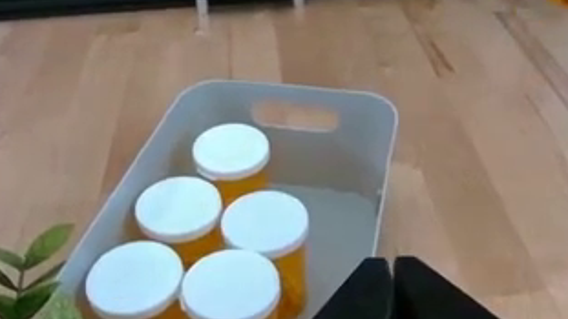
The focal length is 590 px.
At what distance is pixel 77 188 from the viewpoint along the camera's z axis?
41.3 centimetres

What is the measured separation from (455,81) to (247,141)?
236mm

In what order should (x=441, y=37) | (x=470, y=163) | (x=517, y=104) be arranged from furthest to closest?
(x=441, y=37)
(x=517, y=104)
(x=470, y=163)

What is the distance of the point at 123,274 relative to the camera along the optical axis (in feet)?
0.85

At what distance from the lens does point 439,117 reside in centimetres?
46.0

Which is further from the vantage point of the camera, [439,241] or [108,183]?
[108,183]

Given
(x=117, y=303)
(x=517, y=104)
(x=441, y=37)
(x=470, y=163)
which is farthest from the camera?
(x=441, y=37)

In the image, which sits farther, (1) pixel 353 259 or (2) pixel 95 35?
(2) pixel 95 35

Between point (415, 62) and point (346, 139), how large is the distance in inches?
7.30

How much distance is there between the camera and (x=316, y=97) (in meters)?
0.37

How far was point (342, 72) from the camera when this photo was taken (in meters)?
0.52

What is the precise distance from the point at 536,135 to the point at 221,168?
0.25 metres

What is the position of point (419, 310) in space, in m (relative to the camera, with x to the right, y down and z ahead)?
(0.019, 0.021, 0.081)

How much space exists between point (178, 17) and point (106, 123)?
18.3cm

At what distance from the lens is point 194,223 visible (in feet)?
0.95

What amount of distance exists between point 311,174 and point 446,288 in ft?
1.01

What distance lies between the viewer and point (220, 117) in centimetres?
37.7

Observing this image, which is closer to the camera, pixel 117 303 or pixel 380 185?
pixel 117 303

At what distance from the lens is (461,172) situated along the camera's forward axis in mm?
407

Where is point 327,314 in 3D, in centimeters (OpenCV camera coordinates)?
(0.6, 2.1, 8.0)

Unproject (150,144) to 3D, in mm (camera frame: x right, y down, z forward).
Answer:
(-71, -8, 323)

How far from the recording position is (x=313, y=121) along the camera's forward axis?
0.41 meters

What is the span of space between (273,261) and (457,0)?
0.45 metres
